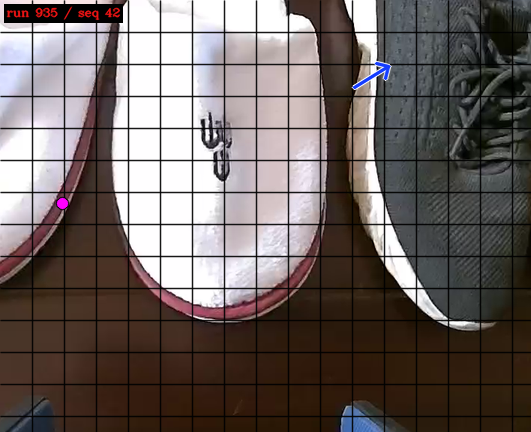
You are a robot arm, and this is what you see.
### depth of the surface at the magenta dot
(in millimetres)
254 millimetres

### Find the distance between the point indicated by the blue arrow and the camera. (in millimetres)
293 millimetres

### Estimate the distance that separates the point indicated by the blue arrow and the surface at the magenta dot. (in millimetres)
183 millimetres

